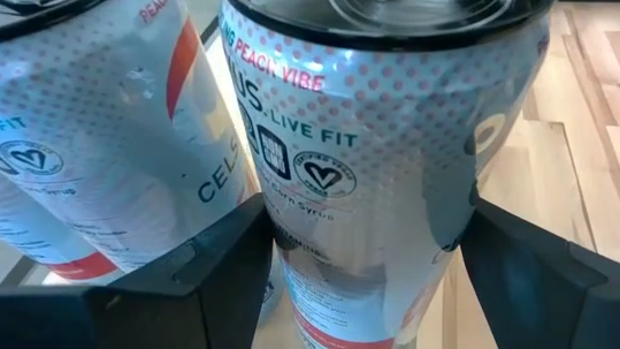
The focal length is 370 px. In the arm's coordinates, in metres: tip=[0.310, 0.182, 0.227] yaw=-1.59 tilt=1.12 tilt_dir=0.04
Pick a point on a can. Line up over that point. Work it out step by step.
Can: at (376, 186)
Where the gripper would land: (366, 210)
Error right in the picture ≈ 0.003 m
Error up in the picture ≈ -0.021 m, after correcting for the viewing angle (in raw pixels, the point is above the landing spot)
Picture right, in the arm's axes = (cos(yaw), sin(yaw)) = (cos(-1.59), sin(-1.59)) = (-0.019, -1.000)
Picture up, in the arm's axes = (-sin(yaw), cos(yaw)) = (1.000, -0.019)
Move = error right × picture right + error up × picture up = 0.003 × (-0.019, -1.000) + (-0.021) × (1.000, -0.019) = (-0.021, -0.003) m
New position = tip + move = (0.310, 0.182) + (-0.021, -0.003) = (0.289, 0.179) m
Distance to move = √((-0.021)² + (-0.003)²) = 0.021 m
Lined up already (within 0.02 m)? 0.021 ≥ 0.02, so no
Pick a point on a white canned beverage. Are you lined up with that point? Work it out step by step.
White canned beverage: at (92, 103)
Where the gripper would land: (366, 210)
Error right in the picture ≈ -0.052 m
Error up in the picture ≈ -0.004 m
Picture right, in the arm's axes = (cos(yaw), sin(yaw)) = (cos(-1.59), sin(-1.59)) = (-0.019, -1.000)
Picture up, in the arm's axes = (-sin(yaw), cos(yaw)) = (1.000, -0.019)
Move = error right × picture right + error up × picture up = -0.052 × (-0.019, -1.000) + (-0.004) × (1.000, -0.019) = (-0.003, 0.052) m
New position = tip + move = (0.310, 0.182) + (-0.003, 0.052) = (0.307, 0.234) m
Distance to move = √((-0.003)² + 0.052²) = 0.052 m
Lined up (within 0.02 m)? 0.052 ≥ 0.02, so no
